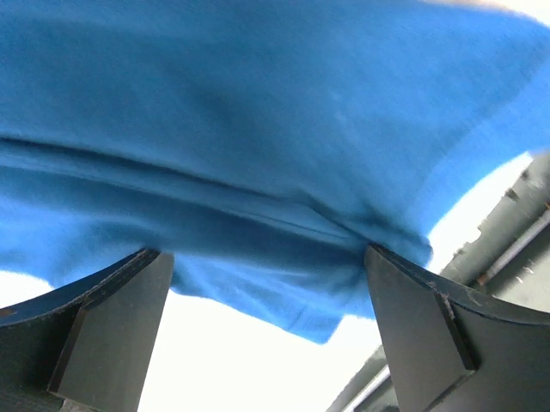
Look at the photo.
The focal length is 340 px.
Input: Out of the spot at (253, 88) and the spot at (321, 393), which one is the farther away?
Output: the spot at (321, 393)
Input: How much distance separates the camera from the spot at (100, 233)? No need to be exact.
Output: 14 centimeters
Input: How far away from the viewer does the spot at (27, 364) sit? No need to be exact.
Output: 6 centimeters
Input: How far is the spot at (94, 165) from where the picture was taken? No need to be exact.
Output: 12 centimeters
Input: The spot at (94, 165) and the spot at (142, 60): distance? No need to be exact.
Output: 4 centimeters
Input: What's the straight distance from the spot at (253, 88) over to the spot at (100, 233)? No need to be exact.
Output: 9 centimeters
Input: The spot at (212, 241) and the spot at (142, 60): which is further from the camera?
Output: the spot at (212, 241)
